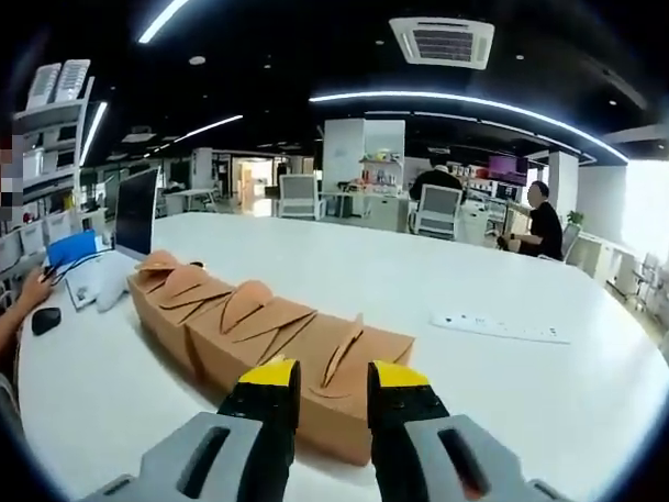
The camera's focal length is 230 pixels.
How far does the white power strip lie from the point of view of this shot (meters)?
About 0.31 metres.
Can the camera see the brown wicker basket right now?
No.
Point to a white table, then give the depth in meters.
(506, 395), 0.18 metres
